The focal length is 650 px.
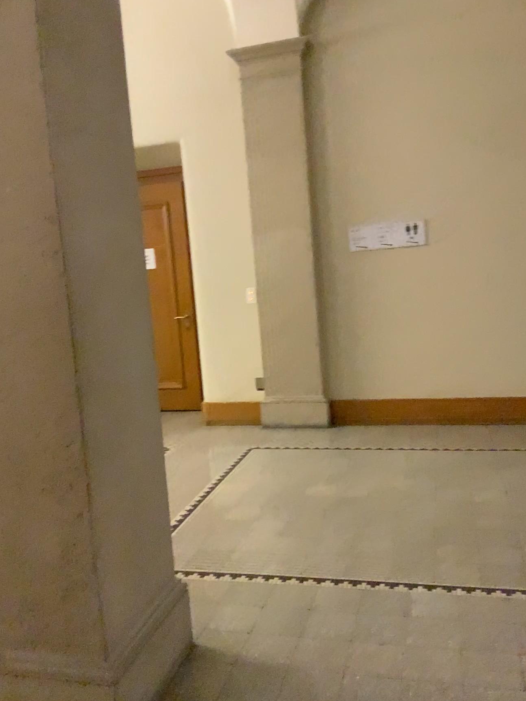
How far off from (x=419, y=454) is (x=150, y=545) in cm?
286

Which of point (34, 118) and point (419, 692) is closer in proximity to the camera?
point (34, 118)

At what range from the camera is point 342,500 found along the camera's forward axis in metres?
3.90

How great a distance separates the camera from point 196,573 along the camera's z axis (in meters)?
3.10

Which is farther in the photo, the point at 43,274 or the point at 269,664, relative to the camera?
the point at 269,664

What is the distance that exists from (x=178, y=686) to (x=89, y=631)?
1.53 feet

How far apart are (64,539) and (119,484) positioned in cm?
24

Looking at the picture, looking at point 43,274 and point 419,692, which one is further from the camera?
point 419,692

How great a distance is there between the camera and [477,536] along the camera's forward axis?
327 cm

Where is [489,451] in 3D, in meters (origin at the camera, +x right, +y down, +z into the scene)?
(1.61, 0.71, 4.63)

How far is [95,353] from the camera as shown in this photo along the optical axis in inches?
79.1

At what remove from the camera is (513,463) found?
4309 millimetres

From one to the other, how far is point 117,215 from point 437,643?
1.92 metres

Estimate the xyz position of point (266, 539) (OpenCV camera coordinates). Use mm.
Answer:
(18, 989, 3414)

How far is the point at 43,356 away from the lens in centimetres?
193

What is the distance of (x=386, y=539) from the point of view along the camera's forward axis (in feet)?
10.9

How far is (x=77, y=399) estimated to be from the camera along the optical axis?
1.92 m

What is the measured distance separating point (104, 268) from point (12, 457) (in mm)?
657

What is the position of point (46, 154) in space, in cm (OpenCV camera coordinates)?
(-62, -56, 184)

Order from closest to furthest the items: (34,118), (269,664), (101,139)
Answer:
(34,118), (101,139), (269,664)

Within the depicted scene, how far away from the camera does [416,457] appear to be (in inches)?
181

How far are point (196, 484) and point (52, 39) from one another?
3070 millimetres

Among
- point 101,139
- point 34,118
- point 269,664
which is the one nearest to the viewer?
point 34,118
